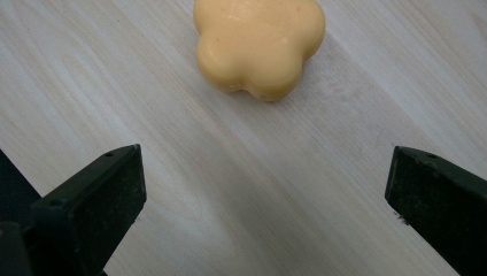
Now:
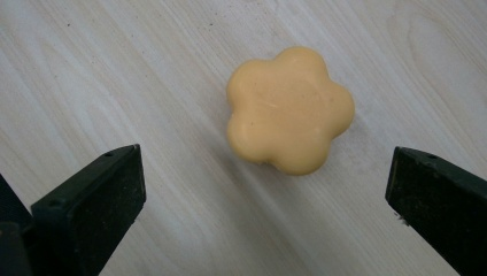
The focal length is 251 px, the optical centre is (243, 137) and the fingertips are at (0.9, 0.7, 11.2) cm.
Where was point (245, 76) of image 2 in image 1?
out of view
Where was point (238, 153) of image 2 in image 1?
[208, 74]
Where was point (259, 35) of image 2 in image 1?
out of view
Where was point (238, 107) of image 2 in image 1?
[203, 26]
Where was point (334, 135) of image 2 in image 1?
[306, 51]
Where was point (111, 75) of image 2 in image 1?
[84, 22]
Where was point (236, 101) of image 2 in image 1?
[200, 21]
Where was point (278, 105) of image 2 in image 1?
[243, 18]
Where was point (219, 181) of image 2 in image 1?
[199, 119]
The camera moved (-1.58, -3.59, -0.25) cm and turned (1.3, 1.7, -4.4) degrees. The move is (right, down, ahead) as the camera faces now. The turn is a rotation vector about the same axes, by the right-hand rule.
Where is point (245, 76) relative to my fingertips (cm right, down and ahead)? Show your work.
Same point in image 1: out of view, so can't triangulate
Estimated depth ≈ 12.0 cm
Right of the camera = (x - centre x) × depth / focal length = (245 - 243) × 12.0 / 251 = 0.1 cm
Down from the camera = (y - centre y) × depth / focal length = (76 - 137) × 12.0 / 251 = -2.9 cm
From the fingertips = (right, down, depth) - fingertips = (0.1, -2.9, 12.0) - (0.9, 0.7, 11.2) = (-0.8, -3.6, 0.8) cm
Between the fingers? no
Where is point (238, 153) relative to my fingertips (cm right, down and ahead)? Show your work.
Same point in image 1: (208, 74)
Lens distortion: small
With the camera's turn undone = (208, 74) rotated by (-1.3, -1.7, 4.4) degrees = (205, 77)
Shift in y = 77 - 153 = -76 px
Pixels from centre = 77 - 137 = -60 px
Depth = (focal length × move down - pixels from centre × move ahead) / shift = (251 × (-3.59) - (-60) × (-0.25)) / (-76) = (-901.09 - 15) / (-76) = -916.09 / (-76) = 12.1 cm
Right of the camera = (x - centre x) × depth / focal length = (238 - 243) × 12.1 / 251 = -0.2 cm
Down from the camera = (y - centre y) × depth / focal length = (153 - 137) × 12.1 / 251 = 0.8 cm
From the fingertips = (right, down, depth) - fingertips = (-0.2, 0.8, 12.1) - (0.9, 0.7, 11.2) = (-1.1, 0.1, 0.9) cm
Between the fingers? maybe
